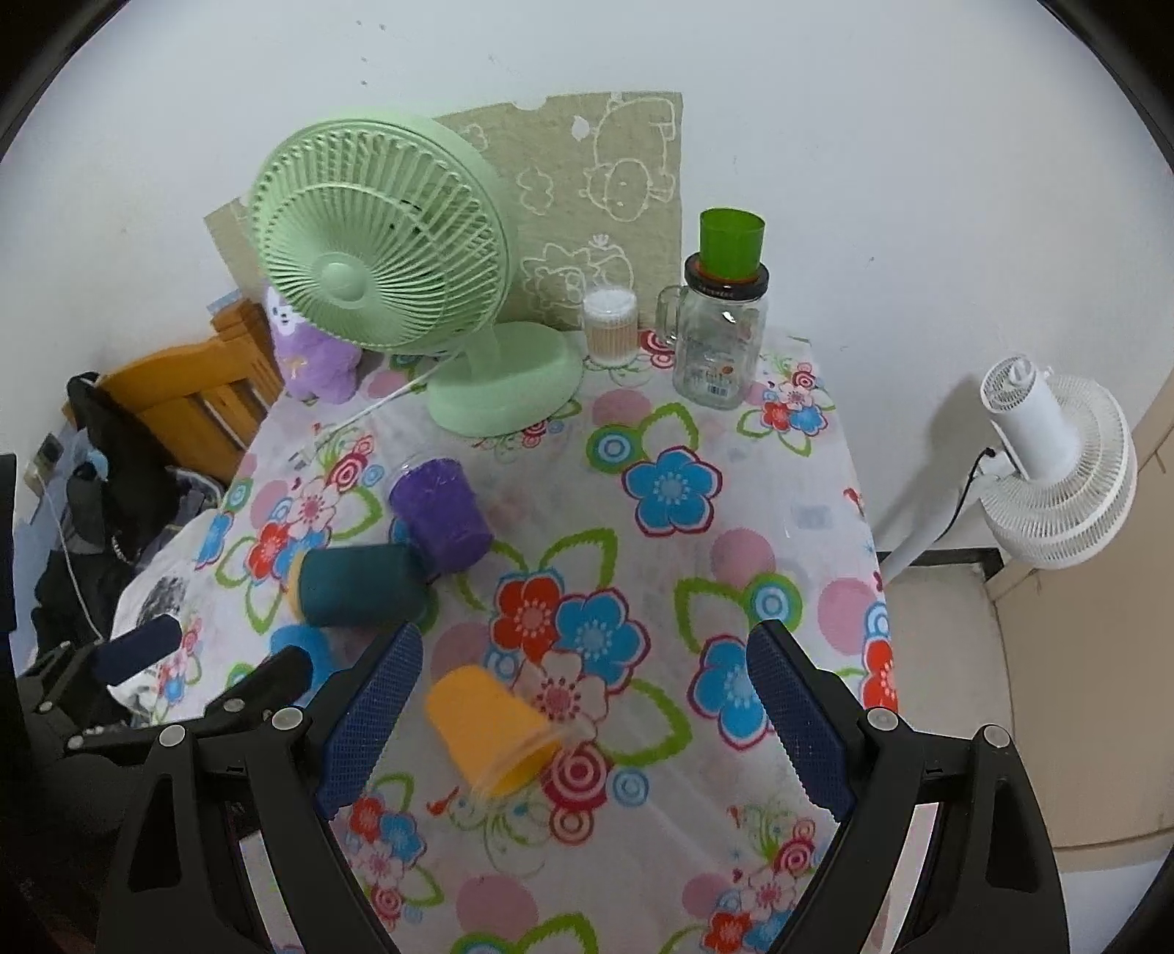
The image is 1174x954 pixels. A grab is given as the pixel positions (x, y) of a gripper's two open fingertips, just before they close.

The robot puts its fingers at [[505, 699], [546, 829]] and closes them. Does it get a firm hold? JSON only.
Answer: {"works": false, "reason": "slips"}

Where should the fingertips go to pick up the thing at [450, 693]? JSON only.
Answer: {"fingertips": [[441, 764], [530, 683]]}

